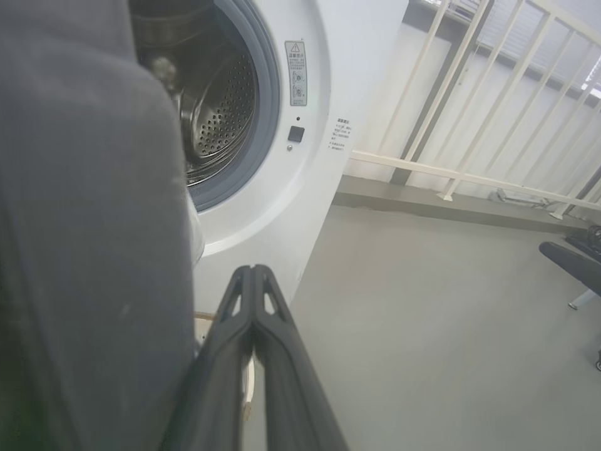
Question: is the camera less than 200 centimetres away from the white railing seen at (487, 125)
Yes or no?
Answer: yes

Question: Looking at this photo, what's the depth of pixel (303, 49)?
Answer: around 38.5 centimetres

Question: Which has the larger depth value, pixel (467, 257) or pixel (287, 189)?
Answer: pixel (467, 257)

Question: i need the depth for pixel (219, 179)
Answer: around 45.8 centimetres

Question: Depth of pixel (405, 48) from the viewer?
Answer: around 126.4 centimetres

